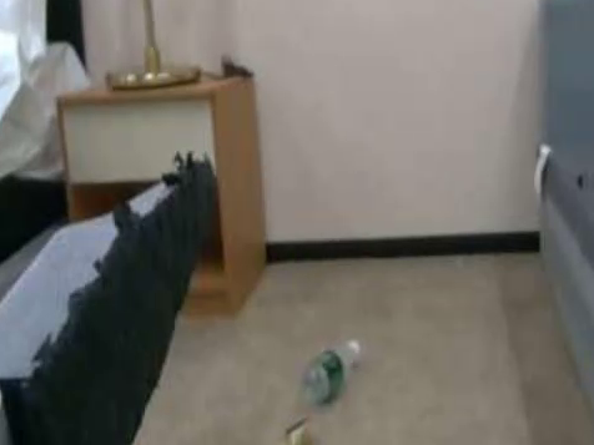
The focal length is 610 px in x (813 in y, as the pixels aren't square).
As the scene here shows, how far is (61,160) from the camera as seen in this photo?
1.67 meters

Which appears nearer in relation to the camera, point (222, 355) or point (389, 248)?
point (222, 355)

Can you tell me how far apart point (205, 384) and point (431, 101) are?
33.75 inches

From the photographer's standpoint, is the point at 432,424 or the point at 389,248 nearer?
the point at 432,424

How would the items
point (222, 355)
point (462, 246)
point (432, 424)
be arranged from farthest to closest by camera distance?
point (462, 246) → point (222, 355) → point (432, 424)

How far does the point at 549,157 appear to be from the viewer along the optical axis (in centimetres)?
127.8

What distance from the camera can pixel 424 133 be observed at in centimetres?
173.7

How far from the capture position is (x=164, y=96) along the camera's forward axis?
152.5 centimetres

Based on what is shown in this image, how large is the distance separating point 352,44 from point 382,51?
89 millimetres

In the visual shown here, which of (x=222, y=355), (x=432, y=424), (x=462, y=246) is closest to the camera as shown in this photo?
(x=432, y=424)

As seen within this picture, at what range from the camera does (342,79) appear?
5.799 ft

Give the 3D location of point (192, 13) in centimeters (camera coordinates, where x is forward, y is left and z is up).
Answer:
(184.2, 29.2, 46.3)

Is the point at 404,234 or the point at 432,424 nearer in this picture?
the point at 432,424

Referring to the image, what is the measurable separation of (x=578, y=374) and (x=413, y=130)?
2.599ft

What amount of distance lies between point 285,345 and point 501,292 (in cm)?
56.2

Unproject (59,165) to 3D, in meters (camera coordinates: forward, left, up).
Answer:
(1.666, 0.582, 0.112)

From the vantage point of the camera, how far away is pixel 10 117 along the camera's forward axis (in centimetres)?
138.7

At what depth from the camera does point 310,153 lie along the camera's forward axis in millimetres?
1829

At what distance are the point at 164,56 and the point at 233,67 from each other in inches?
9.41

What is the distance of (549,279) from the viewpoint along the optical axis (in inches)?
56.50

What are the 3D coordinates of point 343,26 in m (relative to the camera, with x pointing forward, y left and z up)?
(1.740, -0.141, 0.425)

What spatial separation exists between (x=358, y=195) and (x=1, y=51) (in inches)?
36.50

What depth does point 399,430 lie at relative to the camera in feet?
3.63
